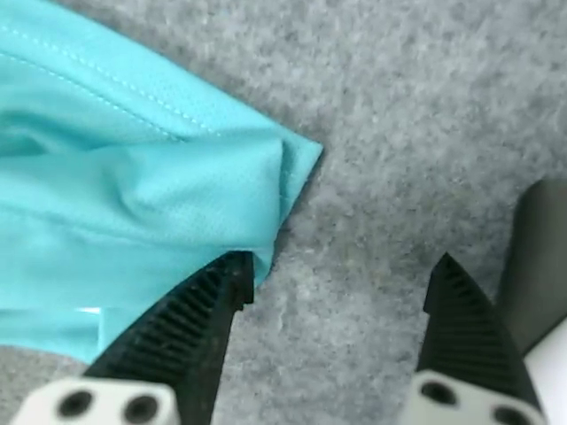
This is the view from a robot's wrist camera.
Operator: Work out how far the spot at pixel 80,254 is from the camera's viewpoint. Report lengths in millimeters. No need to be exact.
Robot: 113
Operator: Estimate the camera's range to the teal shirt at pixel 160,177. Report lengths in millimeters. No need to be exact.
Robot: 105
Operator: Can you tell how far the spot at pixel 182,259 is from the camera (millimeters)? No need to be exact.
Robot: 117
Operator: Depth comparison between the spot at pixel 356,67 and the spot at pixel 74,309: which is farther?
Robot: spot at pixel 74,309
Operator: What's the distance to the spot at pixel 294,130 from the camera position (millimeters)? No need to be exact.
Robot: 109
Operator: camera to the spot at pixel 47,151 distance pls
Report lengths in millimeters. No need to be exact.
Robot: 108
